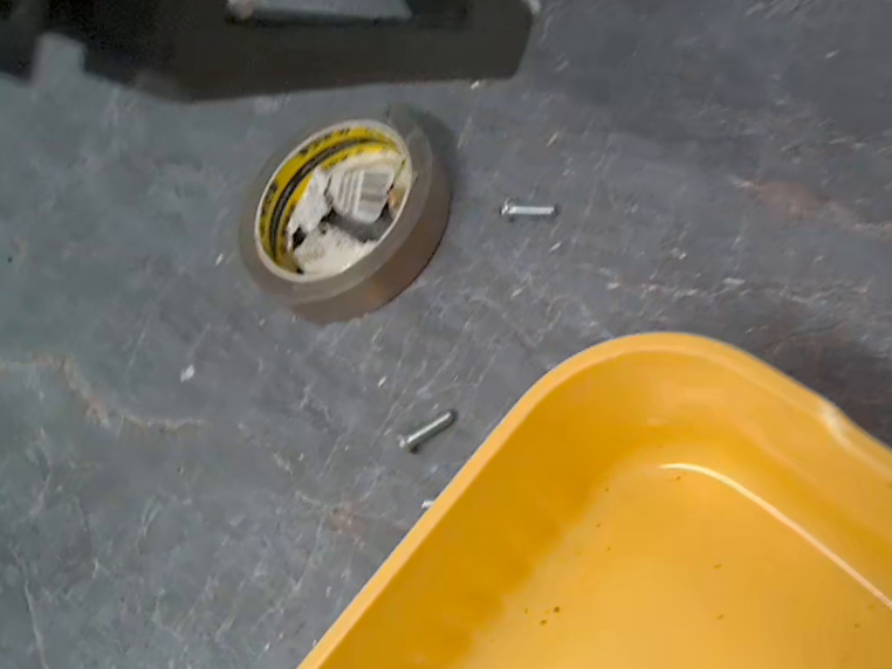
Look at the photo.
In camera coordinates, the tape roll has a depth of 37.2 cm.
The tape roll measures 10.2 cm across.
